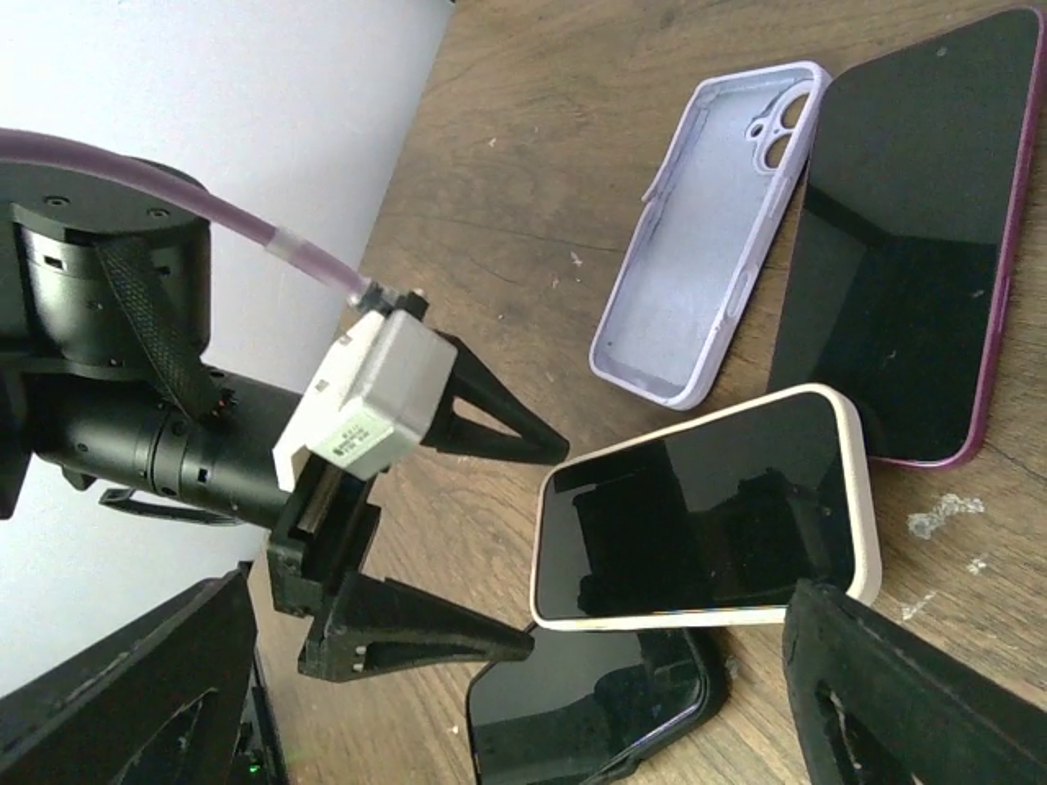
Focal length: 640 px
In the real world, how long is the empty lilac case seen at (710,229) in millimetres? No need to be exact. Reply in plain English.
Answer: Looks like 153 millimeters.
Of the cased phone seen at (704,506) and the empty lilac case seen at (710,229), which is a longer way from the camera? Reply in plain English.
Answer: Probably the empty lilac case.
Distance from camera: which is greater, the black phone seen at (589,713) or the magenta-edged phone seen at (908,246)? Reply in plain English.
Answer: The black phone is deeper.
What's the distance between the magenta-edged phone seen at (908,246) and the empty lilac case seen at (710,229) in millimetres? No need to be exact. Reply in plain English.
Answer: That's roughly 93 millimeters.
